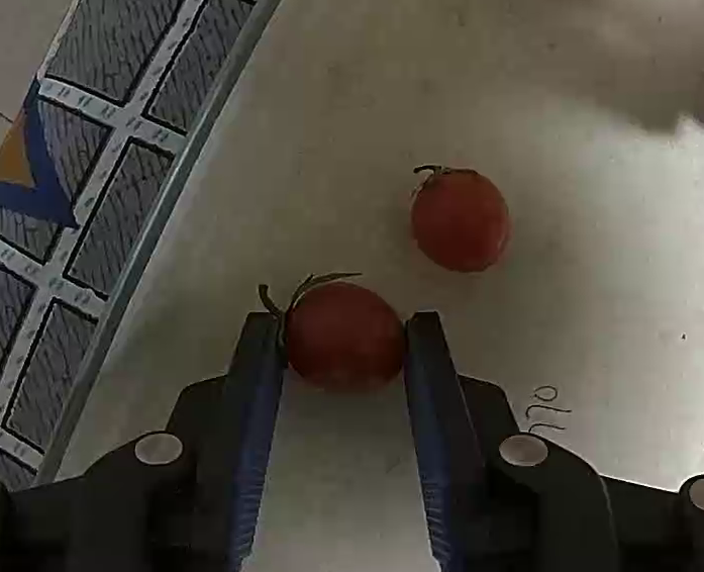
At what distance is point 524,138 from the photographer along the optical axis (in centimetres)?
13.3

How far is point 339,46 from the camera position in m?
0.134

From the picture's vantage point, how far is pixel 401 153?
0.436ft

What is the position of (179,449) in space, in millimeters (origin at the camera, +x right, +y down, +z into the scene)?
(-23, 23, 80)

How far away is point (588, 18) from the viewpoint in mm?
133

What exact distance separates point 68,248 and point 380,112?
7.9 centimetres

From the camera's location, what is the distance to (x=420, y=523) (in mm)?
132

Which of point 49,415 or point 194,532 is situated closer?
point 194,532

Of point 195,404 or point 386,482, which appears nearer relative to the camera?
point 195,404

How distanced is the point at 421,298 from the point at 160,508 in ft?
0.247

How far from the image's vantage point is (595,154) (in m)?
0.132

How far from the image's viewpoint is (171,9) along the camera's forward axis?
0.137 m

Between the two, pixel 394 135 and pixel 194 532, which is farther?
pixel 394 135

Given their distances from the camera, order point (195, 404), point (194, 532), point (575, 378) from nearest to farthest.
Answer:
point (194, 532) < point (195, 404) < point (575, 378)

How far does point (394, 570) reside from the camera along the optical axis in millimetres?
131

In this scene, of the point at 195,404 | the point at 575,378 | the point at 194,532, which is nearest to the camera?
the point at 194,532

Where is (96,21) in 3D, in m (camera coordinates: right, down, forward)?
(-0.066, -0.065, 0.138)

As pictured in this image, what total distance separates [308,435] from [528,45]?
10.1 cm

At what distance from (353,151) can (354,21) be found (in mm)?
31

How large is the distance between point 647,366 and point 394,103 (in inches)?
3.30

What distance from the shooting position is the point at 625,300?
0.132 m

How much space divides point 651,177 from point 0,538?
14.2 cm

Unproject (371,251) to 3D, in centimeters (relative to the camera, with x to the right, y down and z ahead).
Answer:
(0.4, -0.7, 13.2)
